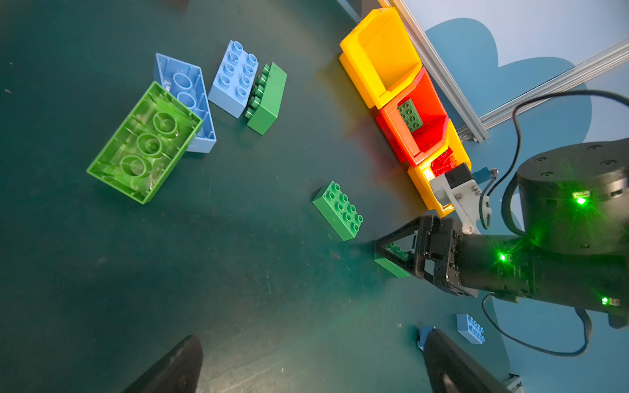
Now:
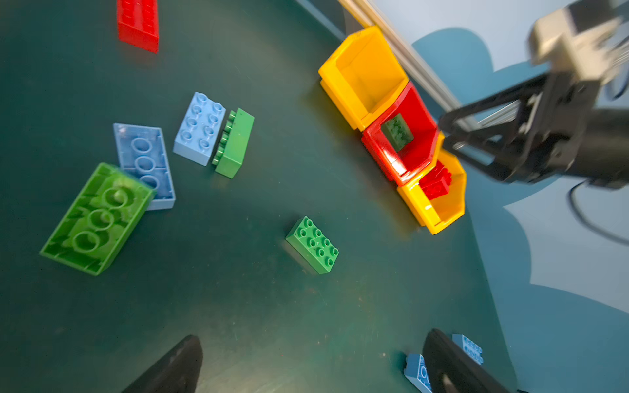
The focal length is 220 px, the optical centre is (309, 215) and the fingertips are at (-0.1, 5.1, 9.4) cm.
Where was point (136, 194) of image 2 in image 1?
[184, 124]
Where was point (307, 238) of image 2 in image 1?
[334, 202]
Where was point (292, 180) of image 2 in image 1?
[316, 147]
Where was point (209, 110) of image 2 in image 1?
[243, 60]
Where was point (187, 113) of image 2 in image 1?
[224, 59]
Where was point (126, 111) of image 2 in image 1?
[163, 48]
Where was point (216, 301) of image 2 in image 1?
[250, 252]
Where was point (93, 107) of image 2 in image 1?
[129, 37]
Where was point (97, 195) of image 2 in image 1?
[145, 119]
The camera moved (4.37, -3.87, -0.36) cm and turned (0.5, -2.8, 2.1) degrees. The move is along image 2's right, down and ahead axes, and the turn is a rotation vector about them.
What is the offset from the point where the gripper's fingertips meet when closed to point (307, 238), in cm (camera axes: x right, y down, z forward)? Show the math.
In image 1: (334, 202)
Lens distortion: small
Corrected for the turn = (334, 202) rotated by (-0.5, 2.8, -2.1) degrees = (344, 203)
Parallax in x = 344 - 307 = 37 px
Pixels from centre = 344 - 309 = 35 px
Depth = (focal length · move right - pixels from centre · move ahead) / parallax = (220 · 4.37 - 35 · (-0.36)) / 37 = (961.4 - (-12.6)) / 37 = 974 / 37 = 26.3 cm
Right of the camera ≈ -0.3 cm
Down from the camera ≈ 2.6 cm
Offset = (right, down, depth) - fingertips = (-0.3, 2.6, 26.3) - (-0.1, 5.1, 9.4) = (-0.2, -2.5, 16.9) cm
Is that point where the fingertips would close? no
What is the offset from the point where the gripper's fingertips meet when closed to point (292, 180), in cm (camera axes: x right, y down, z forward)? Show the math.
In image 1: (316, 147)
Lens distortion: small
Corrected for the turn = (316, 147) rotated by (-0.5, 2.8, -2.1) degrees = (324, 149)
Parallax in x = 324 - 292 = 32 px
Pixels from centre = 324 - 309 = 15 px
Depth = (focal length · move right - pixels from centre · move ahead) / parallax = (220 · 4.37 - 15 · (-0.36)) / 32 = (961.4 - (-5.4)) / 32 = 966.8 / 32 = 30.2 cm
Right of the camera ≈ -2.4 cm
Down from the camera ≈ -4.4 cm
Offset = (right, down, depth) - fingertips = (-2.4, -4.4, 30.2) - (-0.1, 5.1, 9.4) = (-2.3, -9.5, 20.8) cm
Is that point where the fingertips would close? no
